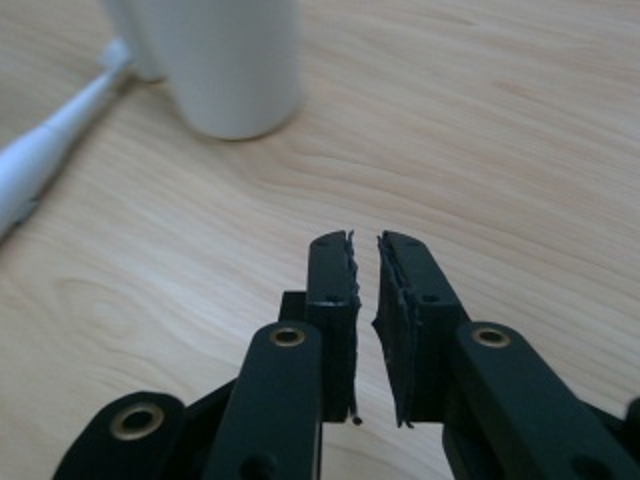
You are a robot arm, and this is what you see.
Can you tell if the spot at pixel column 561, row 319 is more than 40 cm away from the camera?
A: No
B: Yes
A

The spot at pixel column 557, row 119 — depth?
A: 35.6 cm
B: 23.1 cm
B

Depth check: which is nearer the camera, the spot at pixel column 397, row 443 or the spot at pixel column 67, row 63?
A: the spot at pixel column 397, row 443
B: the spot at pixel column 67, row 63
A

